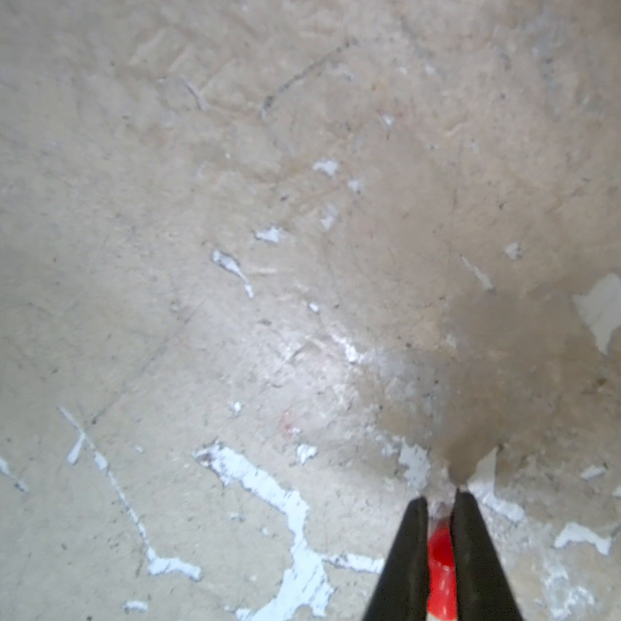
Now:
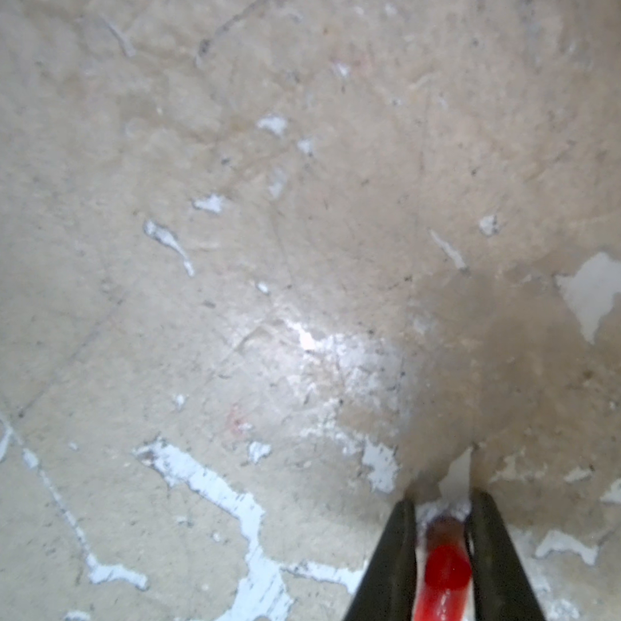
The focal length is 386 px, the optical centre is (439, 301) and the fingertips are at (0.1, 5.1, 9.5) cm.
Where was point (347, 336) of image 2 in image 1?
[387, 349]
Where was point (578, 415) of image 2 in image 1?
[593, 418]
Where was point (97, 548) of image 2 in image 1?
[156, 542]
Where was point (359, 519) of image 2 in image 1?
[394, 513]
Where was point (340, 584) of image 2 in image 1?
[376, 573]
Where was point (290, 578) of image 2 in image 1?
[331, 569]
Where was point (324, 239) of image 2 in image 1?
[369, 264]
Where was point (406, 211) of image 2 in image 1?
[440, 240]
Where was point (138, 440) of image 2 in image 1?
[197, 443]
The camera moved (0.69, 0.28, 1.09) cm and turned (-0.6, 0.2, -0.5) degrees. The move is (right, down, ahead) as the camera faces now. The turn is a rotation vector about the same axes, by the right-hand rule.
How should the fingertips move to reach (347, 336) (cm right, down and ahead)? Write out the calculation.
In image 1: (387, 349)
Lens distortion: small
Without the rotation = (387, 349) rotated by (0.6, -0.2, 0.5) degrees = (385, 344)
Disparity in x = 385 − 347 = 38 px
Pixels from centre = 385 − 439 = -54 px
Depth = (focal length × move right − pixels from centre × move ahead) / disparity = (386 × 0.69 − (-54) × 1.09) / 38 = (266.34 − (-58.86)) / 38 = 325.2 / 38 = 8.6 cm
Right of the camera = (x − centre x) × depth / focal length = (347 − 439) × 8.6 / 386 = -2.0 cm
Down from the camera = (y − centre y) × depth / focal length = (336 − 301) × 8.6 / 386 = 0.8 cm
Offset = (right, down, depth) − fingertips = (-2.0, 0.8, 8.6) − (0.1, 5.1, 9.5) = (-2.1, -4.3, -0.9) cm
Is that point where the fingertips would close? no
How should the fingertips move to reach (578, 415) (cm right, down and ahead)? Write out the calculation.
In image 1: (593, 418)
Lens distortion: small
Without the rotation = (593, 418) rotated by (0.6, -0.2, 0.5) degrees = (590, 415)
Disparity in x = 590 − 578 = 12 px
Pixels from centre = 590 − 439 = 151 px
Depth = (focal length × move right − pixels from centre × move ahead) / disparity = (386 × 0.69 − 151 × 1.09) / 12 = (266.34 − 164.59) / 12 = 101.75 / 12 = 8.5 cm
Right of the camera ≈ 3.0 cm
Down from the camera ≈ 2.3 cm
Offset = (right, down, depth) − fingertips = (3.0, 2.3, 8.5) − (0.1, 5.1, 9.5) = (2.9, -2.8, -1.0) cm
Is that point where the fingertips would close? no
